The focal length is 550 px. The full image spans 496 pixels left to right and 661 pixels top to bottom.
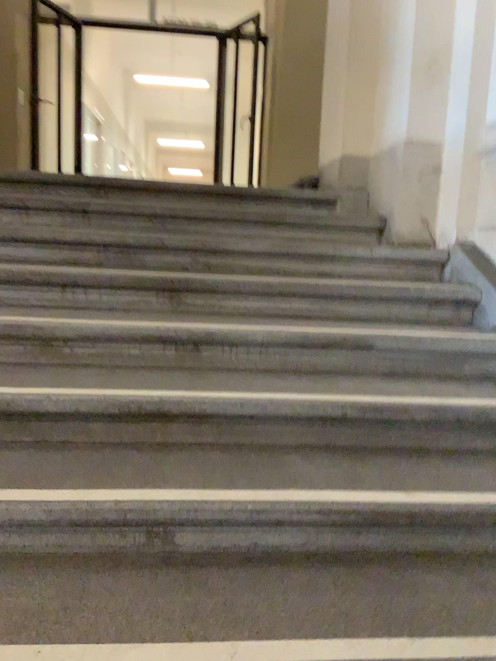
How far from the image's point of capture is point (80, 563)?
1.22 metres

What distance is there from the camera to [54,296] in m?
2.01

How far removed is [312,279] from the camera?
91.3 inches

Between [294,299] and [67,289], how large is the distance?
864 mm

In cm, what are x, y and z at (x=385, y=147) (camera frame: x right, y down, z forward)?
(71, -95, 289)

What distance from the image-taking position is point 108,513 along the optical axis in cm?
121

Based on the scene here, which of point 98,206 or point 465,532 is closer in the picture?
point 465,532

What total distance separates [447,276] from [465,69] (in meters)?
0.86

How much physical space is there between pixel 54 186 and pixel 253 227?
1.01 m

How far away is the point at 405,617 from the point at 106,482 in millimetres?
704

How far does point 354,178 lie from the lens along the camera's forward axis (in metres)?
3.08

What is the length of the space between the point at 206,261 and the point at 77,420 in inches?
41.6

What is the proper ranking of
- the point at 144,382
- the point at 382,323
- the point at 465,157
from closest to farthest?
the point at 144,382, the point at 382,323, the point at 465,157

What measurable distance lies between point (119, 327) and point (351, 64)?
214 cm

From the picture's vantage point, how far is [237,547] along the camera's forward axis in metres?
1.28

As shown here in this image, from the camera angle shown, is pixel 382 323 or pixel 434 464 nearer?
pixel 434 464

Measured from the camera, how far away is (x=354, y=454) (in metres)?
1.53

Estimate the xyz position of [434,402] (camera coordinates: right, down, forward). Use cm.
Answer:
(53, 21, 160)

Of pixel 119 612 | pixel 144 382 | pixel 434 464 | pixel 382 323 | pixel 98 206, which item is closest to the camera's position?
pixel 119 612

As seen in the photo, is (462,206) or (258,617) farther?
(462,206)

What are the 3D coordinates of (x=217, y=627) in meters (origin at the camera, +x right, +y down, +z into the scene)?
(-0.06, 0.56, 1.03)

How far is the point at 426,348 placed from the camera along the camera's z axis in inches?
76.7

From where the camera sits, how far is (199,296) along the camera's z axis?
2.11m
